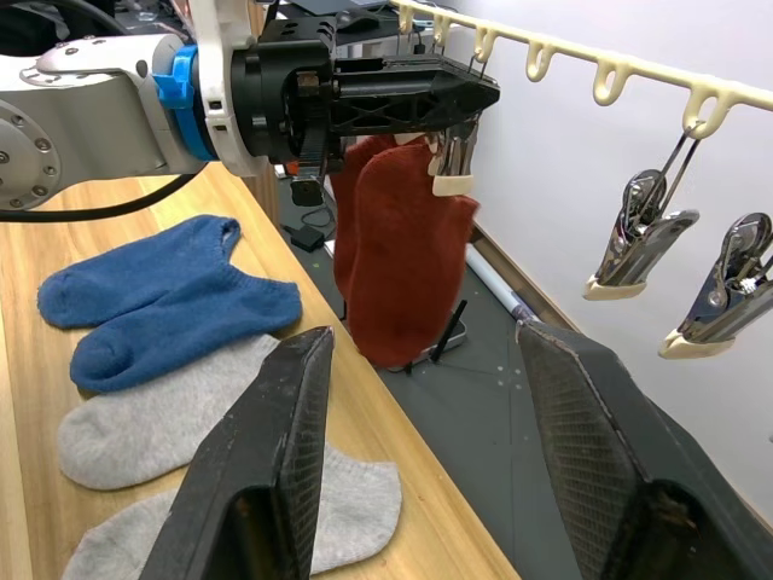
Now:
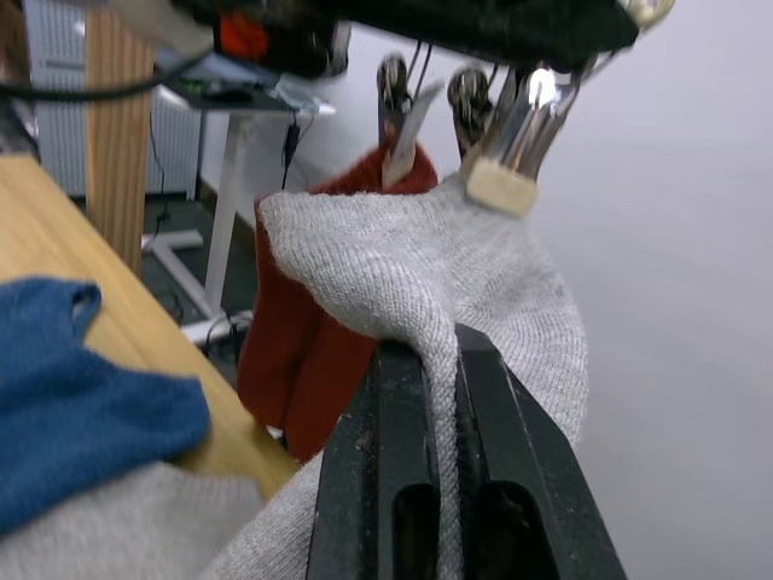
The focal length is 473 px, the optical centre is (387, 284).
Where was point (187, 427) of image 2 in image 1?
[285, 314]
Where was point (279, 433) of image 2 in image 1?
[343, 322]
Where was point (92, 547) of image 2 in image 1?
[230, 375]
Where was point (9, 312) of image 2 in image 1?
[189, 239]
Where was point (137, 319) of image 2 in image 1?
[263, 242]
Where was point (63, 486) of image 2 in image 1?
[215, 342]
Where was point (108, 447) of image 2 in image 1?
[238, 323]
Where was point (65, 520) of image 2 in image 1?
[217, 359]
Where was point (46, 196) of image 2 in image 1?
hidden
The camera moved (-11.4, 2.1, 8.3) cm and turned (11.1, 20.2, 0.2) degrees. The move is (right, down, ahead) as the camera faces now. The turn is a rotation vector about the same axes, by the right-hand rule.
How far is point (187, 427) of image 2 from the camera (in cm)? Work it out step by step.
Same point in image 1: (285, 314)
Lens distortion: small
With the camera's turn undone = (285, 314) rotated by (-11.1, -20.2, -0.2) degrees = (79, 423)
Shift in x = 79 − 187 = -108 px
Pixels from centre = 79 − 387 = -308 px
Depth = (focal length × move right − pixels from centre × move ahead) ÷ shift = (473 × (-11.4) − (-308) × 8.3) ÷ (-108) = (-5392.2 − (-2556.4)) ÷ (-108) = -2835.8 ÷ (-108) = 26.3 cm
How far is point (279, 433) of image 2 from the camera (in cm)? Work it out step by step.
Same point in image 1: (343, 322)
Lens distortion: small
With the camera's turn undone = (343, 322) rotated by (-11.1, -20.2, -0.2) degrees = (156, 428)
Shift in x = 156 − 279 = -123 px
Pixels from centre = 156 − 387 = -231 px
Depth = (focal length × move right − pixels from centre × move ahead) ÷ shift = (473 × (-11.4) − (-231) × 8.3) ÷ (-123) = (-5392.2 − (-1917.3)) ÷ (-123) = -3474.9 ÷ (-123) = 28.3 cm
